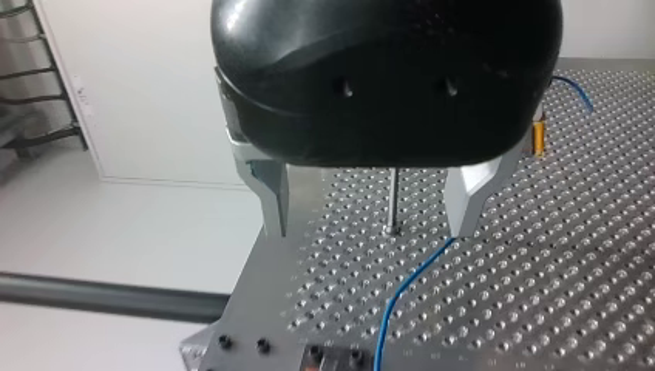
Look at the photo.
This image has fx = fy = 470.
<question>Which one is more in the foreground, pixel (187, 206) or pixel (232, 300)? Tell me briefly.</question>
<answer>That would be pixel (232, 300).</answer>
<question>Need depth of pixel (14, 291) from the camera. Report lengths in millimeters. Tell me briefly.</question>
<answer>463 millimetres, roughly.</answer>
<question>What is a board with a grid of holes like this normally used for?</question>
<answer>It is normally used for bolting down parts and fixtures in set positions.</answer>
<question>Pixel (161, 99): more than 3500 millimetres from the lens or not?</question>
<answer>nope</answer>
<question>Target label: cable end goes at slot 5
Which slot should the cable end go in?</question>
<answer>The cable end should go in slot 5.</answer>
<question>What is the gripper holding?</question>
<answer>It doesn't appear to be gripping anything, though a thin metal rod is visible between its fingers.</answer>
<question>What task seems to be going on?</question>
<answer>Possibly handling a cable or rod</answer>
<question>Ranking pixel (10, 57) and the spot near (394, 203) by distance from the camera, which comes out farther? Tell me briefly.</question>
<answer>The farther one is pixel (10, 57).</answer>
